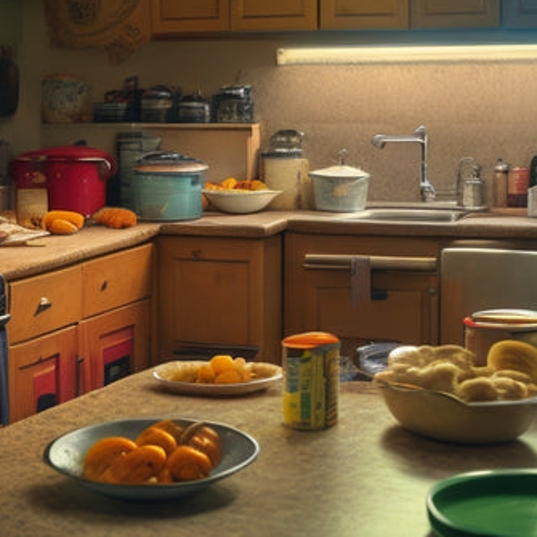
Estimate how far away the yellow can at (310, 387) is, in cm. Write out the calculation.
Edges: (309, 332), (309, 431)
True size ~ 14.4 cm
Size in pixels = 431 - 332 = 99 px
Focal length ~ 1230 px
Distance from the camera = focal length * true size / size in pixels = 1230 * 14.4 / 99 = 178.9 cm
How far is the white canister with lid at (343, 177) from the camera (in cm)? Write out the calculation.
Edges: (341, 149), (341, 213)
True size ~ 25.2 cm
Size in pixels = 213 - 149 = 64 px
Distance from the camera = focal length * true size / size in pixels = 1230 * 25.2 / 64 = 484.3 cm
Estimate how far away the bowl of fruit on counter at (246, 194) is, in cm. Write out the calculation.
Edges: (202, 191), (277, 197)
True size ~ 29.5 cm
Size in pixels = sqrt((277 - 202)**2 + (197 - 191)**2) = 75 px
Distance from the camera = focal length * true size / size in pixels = 1230 * 29.5 / 75 = 483.8 cm
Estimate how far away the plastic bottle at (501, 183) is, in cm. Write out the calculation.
Edges: (501, 159), (499, 208)
True size ~ 19.3 cm
Size in pixels = sqrt((501 - 499)**2 + (208 - 159)**2) = 49 px
Distance from the camera = focal length * true size / size in pixels = 1230 * 19.3 / 49 = 484.5 cm
